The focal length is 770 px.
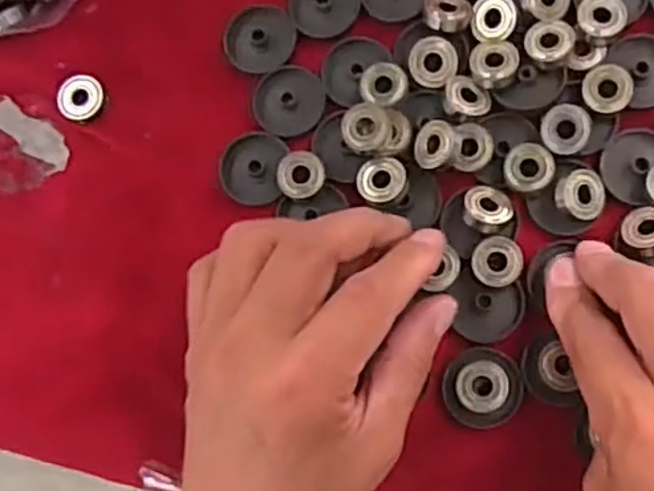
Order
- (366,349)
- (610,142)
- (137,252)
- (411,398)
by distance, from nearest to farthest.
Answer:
(366,349)
(411,398)
(610,142)
(137,252)

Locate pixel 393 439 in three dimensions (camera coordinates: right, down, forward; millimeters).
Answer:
(24, 71, 274)

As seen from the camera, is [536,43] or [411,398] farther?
[536,43]

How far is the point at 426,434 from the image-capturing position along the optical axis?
31.7 cm

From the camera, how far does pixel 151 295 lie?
35.4 centimetres

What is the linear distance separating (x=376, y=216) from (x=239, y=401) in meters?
0.09

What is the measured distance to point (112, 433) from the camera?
1.131ft

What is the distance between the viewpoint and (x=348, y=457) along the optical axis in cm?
25.9

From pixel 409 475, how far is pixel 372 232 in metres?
0.11

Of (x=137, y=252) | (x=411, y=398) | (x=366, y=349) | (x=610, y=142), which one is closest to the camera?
(x=366, y=349)

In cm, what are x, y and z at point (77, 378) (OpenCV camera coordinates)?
(-10.9, 5.9, 34.9)

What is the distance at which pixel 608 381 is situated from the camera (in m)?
0.25

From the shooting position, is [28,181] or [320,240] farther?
[28,181]

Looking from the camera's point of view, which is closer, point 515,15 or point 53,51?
point 515,15

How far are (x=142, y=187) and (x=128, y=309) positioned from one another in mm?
58

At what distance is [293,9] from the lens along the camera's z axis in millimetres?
367

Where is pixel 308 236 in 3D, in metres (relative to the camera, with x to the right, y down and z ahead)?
(-0.006, -0.003, 0.273)

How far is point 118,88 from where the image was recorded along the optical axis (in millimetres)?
382

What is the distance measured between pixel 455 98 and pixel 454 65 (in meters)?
0.01

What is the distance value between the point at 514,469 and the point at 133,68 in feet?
0.84

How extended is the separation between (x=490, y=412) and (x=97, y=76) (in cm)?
24.0

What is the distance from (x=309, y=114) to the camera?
0.36 m

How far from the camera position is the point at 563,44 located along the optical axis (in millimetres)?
330
